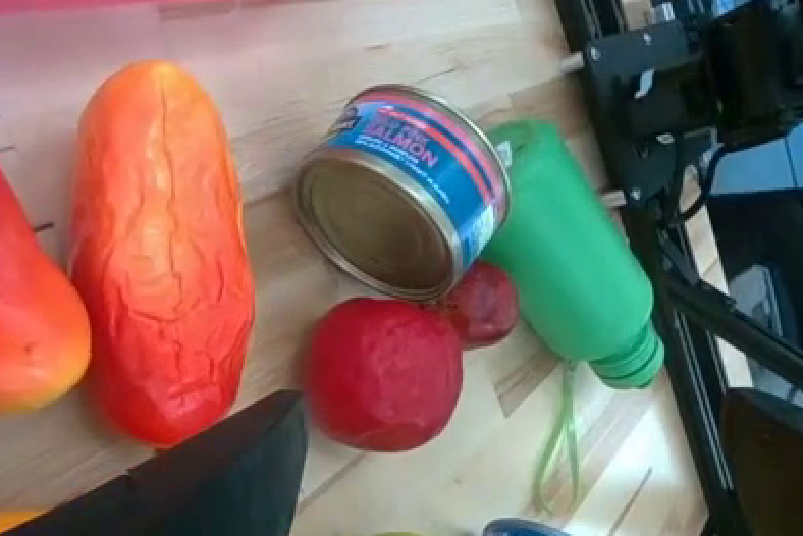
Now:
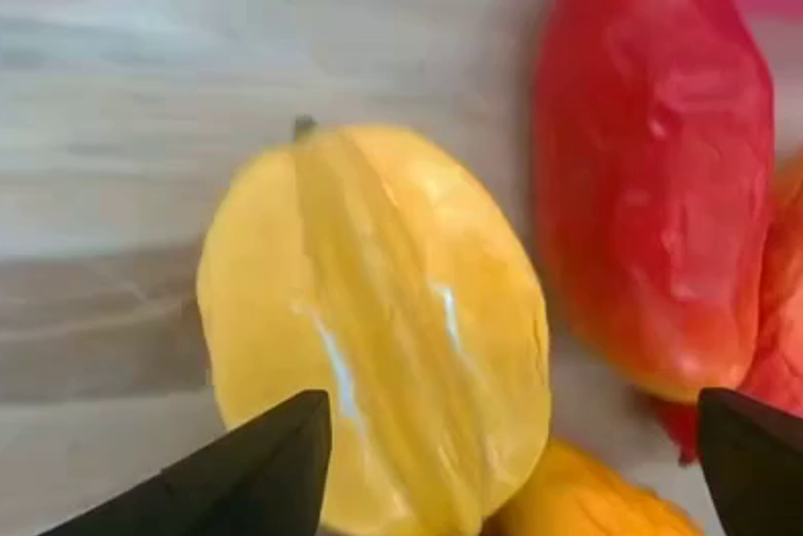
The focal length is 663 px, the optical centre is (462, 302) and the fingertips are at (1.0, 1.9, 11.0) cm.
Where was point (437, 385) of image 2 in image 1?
out of view
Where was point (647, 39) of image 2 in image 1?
out of view
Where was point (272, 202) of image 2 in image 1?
out of view
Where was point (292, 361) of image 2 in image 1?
out of view
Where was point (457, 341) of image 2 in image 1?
out of view
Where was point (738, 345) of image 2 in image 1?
[42, 324]
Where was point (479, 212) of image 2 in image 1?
out of view
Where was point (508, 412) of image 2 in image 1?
out of view
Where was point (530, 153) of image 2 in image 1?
out of view
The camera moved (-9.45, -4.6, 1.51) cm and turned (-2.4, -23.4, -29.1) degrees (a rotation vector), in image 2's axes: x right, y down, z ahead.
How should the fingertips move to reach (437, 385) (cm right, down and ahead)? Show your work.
Match in image 1: out of view, so can't triangulate
Depth by eye ≈ 13.9 cm
Right of the camera = (x - centre x) × depth / focal length = (437 - 462) × 13.9 / 663 = -0.5 cm
Down from the camera = (y - centre y) × depth / focal length = (385 - 302) × 13.9 / 663 = 1.7 cm
From the fingertips = (right, down, depth) - fingertips = (-0.5, 1.7, 13.9) - (1.0, 1.9, 11.0) = (-1.5, -0.2, 2.9) cm
Between the fingers? no
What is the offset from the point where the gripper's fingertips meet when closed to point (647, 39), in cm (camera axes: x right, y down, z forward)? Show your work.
Match in image 1: out of view, so can't triangulate
Depth by eye ≈ 15.4 cm
Right of the camera = (x - centre x) × depth / focal length = (647 - 462) × 15.4 / 663 = 4.3 cm
Down from the camera = (y - centre y) × depth / focal length = (39 - 302) × 15.4 / 663 = -6.1 cm
From the fingertips = (right, down, depth) - fingertips = (4.3, -6.1, 15.4) - (1.0, 1.9, 11.0) = (3.3, -8.0, 4.4) cm
Between the fingers? no
